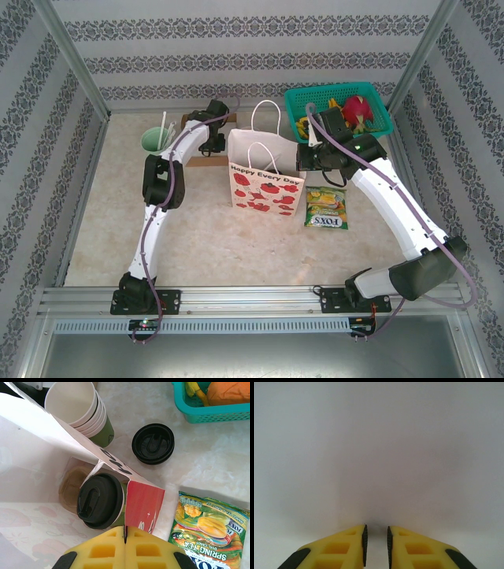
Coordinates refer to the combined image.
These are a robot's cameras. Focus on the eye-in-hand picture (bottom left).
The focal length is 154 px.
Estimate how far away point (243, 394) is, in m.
0.255
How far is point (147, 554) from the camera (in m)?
0.072
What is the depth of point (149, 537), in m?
0.076
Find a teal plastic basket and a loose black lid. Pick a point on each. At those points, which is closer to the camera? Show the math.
Teal plastic basket: pixel (211, 409), depth ≈ 24.1 cm
Loose black lid: pixel (153, 443), depth ≈ 34.2 cm
Comparison: 24.1 < 34.2
Answer: teal plastic basket
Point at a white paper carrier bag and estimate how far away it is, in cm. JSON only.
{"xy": [31, 460], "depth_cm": 23.7}
